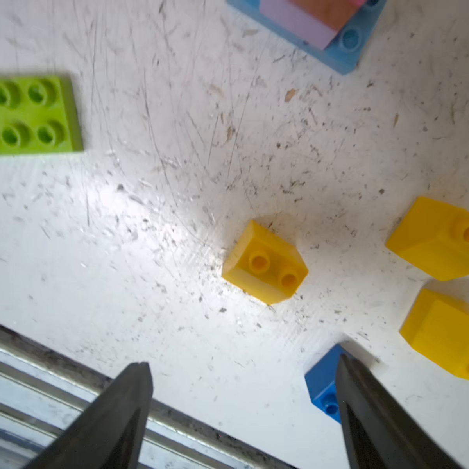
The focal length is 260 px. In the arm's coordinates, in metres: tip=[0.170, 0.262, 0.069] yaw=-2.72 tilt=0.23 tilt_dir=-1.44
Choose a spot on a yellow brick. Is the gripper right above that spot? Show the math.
Yellow brick: at (441, 238)
Where the gripper would land: (232, 291)
Error right in the picture ≈ 0.094 m
Error up in the picture ≈ 0.039 m
Picture right, in the arm's axes = (cos(yaw), sin(yaw)) = (cos(-2.72), sin(-2.72)) = (-0.912, -0.409)
Picture up, in the arm's axes = (-sin(yaw), cos(yaw)) = (0.409, -0.912)
Move = error right * picture right + error up * picture up = 0.094 * (-0.912, -0.409) + 0.039 * (0.409, -0.912) = (-0.070, -0.074) m
New position = tip + move = (0.170, 0.262) + (-0.070, -0.074) = (0.100, 0.188) m
Length of the move = sqrt((-0.070)^2 + (-0.074)^2) = 0.102 m
Lined up (within 0.02 m)? 0.102 >= 0.02, so no
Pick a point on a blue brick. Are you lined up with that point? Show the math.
Blue brick: at (339, 56)
Where the gripper would land: (232, 291)
Error right in the picture ≈ 0.046 m
Error up in the picture ≈ 0.113 m
Picture right, in the arm's axes = (cos(yaw), sin(yaw)) = (cos(-2.72), sin(-2.72)) = (-0.912, -0.409)
Picture up, in the arm's axes = (-sin(yaw), cos(yaw)) = (0.409, -0.912)
Move = error right * picture right + error up * picture up = 0.046 * (-0.912, -0.409) + 0.113 * (0.409, -0.912) = (0.004, -0.122) m
New position = tip + move = (0.170, 0.262) + (0.004, -0.122) = (0.174, 0.140) m
Length of the move = sqrt(0.004^2 + (-0.122)^2) = 0.122 m
Lined up (within 0.02 m)? 0.122 >= 0.02, so no
